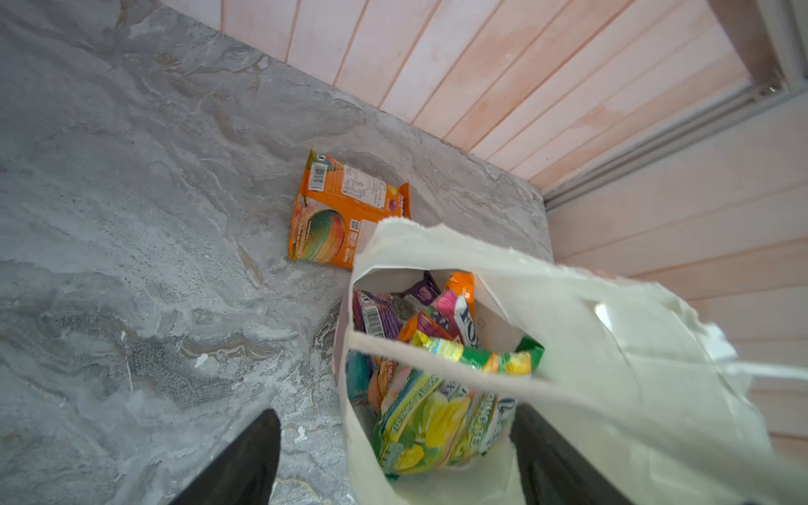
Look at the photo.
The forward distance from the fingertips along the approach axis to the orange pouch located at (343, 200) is 26.9cm.
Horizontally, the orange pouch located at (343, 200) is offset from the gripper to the left.
